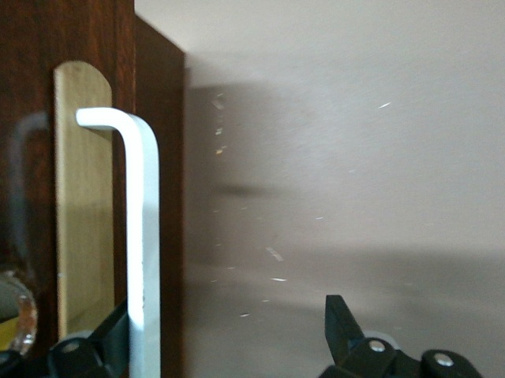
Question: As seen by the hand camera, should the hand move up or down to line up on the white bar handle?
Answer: Up.

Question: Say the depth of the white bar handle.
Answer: 120 mm.

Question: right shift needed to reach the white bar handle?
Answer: Nope.

